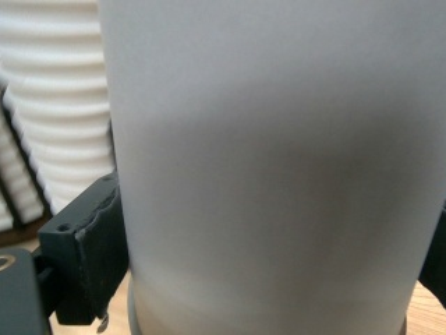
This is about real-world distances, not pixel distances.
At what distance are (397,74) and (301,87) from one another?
1.3 cm

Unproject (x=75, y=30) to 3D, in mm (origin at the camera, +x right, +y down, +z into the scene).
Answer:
(-71, -67, 150)

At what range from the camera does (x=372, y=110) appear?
0.04 metres

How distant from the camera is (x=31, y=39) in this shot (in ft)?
0.49

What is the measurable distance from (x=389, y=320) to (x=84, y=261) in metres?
0.07

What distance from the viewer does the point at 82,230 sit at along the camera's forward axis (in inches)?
2.55

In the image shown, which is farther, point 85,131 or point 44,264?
point 85,131

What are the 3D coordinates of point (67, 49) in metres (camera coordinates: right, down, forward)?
(-0.077, -0.058, 0.154)

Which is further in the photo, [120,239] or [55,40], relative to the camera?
[55,40]

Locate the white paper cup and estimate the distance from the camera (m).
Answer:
[293,161], 0.043 m

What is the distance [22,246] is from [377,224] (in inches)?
11.07

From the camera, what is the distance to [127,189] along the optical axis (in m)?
0.06

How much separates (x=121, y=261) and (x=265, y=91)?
0.197ft

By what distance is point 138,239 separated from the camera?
0.209ft

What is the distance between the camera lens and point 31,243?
0.26 m

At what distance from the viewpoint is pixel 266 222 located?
0.156 feet

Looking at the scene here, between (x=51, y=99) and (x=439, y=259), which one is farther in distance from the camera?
(x=51, y=99)

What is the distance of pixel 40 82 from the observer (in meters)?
0.16
